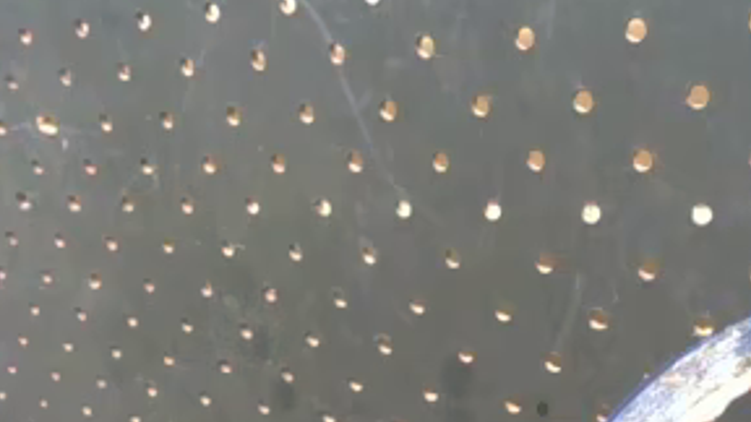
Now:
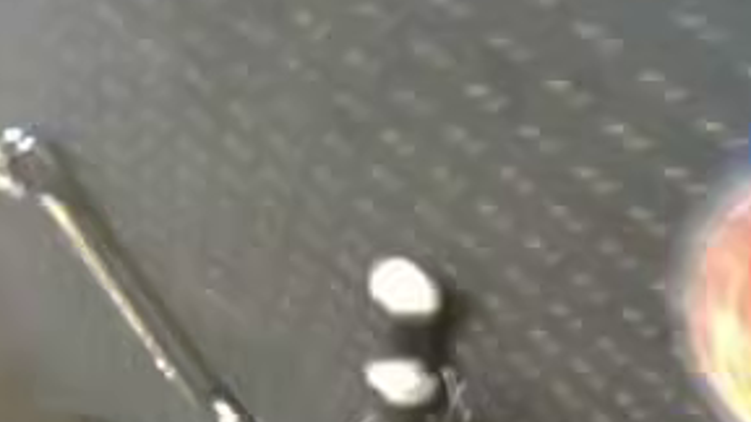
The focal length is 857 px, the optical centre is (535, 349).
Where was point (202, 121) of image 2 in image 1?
[123, 363]
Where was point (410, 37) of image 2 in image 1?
[374, 335]
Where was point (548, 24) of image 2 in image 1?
[515, 353]
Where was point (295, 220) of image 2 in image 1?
out of view
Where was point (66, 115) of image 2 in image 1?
out of view
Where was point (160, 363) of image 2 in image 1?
out of view
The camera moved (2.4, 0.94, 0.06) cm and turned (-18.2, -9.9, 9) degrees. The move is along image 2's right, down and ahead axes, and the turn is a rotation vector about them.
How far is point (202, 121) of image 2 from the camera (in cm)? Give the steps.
Match in image 1: (123, 363)
Lens distortion: small
Without the rotation = (123, 363) rotated by (18.2, 9.9, -9) degrees = (269, 144)
Disparity in x = 269 - 202 = 67 px
Pixels from centre = 269 - 535 = -266 px
Depth = (focal length × move right - pixels from centre × move ahead) / disparity = (857 × 2.4 - (-266) × 0.06) / 67 = (2056.8 - (-15.96)) / 67 = 2072.76 / 67 = 30.9 cm
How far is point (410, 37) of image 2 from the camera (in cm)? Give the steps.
Match in image 1: (374, 335)
Lens distortion: small
Without the rotation = (374, 335) rotated by (18.2, 9.9, -9) degrees = (498, 70)
Disparity in x = 498 - 410 = 88 px
Pixels from centre = 498 - 535 = -37 px
Depth = (focal length × move right - pixels from centre × move ahead) / disparity = (857 × 2.4 - (-37) × 0.06) / 88 = (2056.8 - (-2.22)) / 88 = 2059.02 / 88 = 23.4 cm
